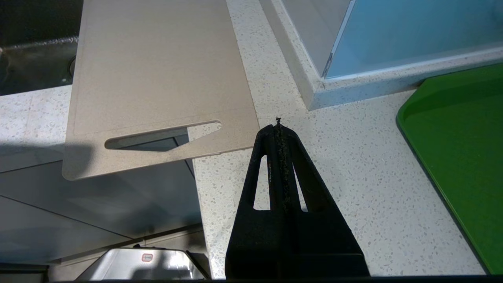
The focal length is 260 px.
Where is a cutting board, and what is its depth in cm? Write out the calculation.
Position in the image: (159, 79)
Endpoints: (72, 91), (241, 60)
Size in the image = √((241 - 72)² + (91 - 60)²) = 172 px
Actual size ≈ 25.9 cm
Distance from the camera = focal length · actual size / size in the image = 260 · 25.9 / 172 = 39.2 cm
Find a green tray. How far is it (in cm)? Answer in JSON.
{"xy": [449, 118], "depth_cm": 37.1}
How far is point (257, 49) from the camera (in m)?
0.424
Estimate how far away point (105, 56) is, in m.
0.409
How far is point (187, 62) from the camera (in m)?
0.406
